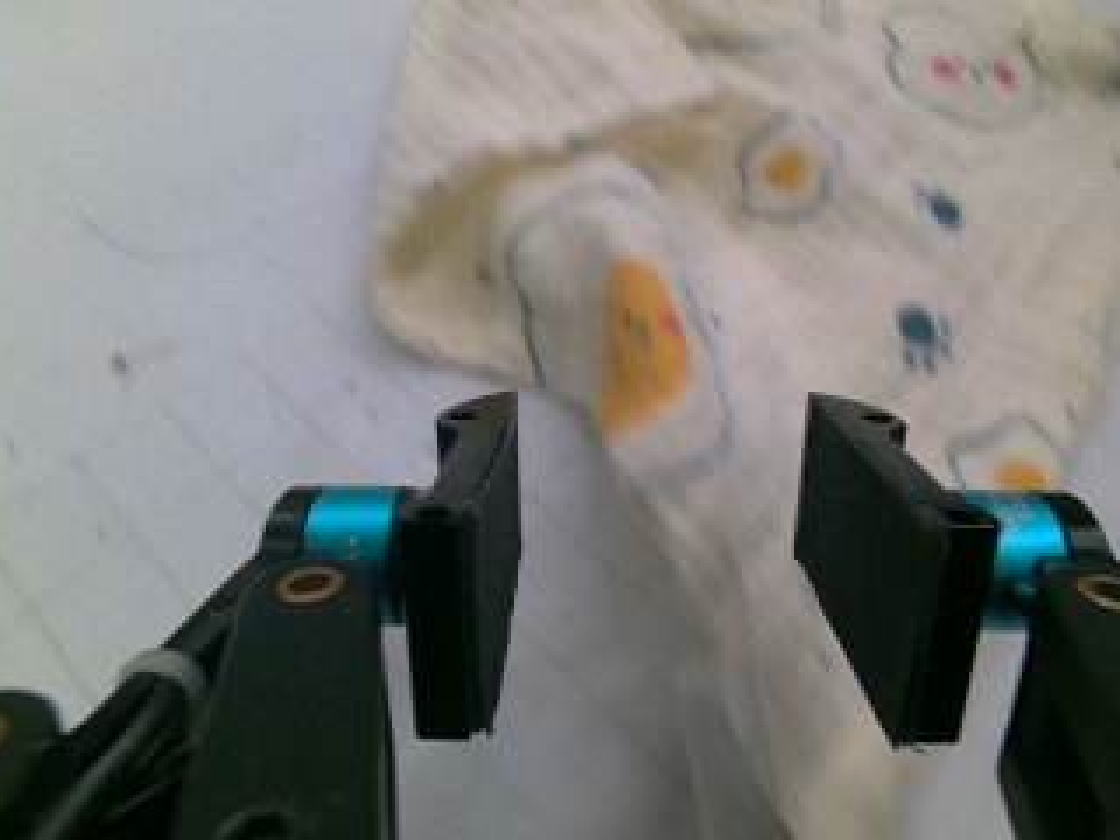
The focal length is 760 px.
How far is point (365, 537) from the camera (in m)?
0.077
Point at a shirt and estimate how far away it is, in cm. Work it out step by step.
Pixel: (827, 225)
Edges: (385, 131), (1061, 484)
Apparent size = √((1061 − 385)² + (484 − 131)²) = 763 px
True size ≈ 19.3 cm
Depth = focal length × true size / apparent size = 760 × 19.3 / 763 = 19.2 cm
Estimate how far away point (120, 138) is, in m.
0.218
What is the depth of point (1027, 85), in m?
0.252
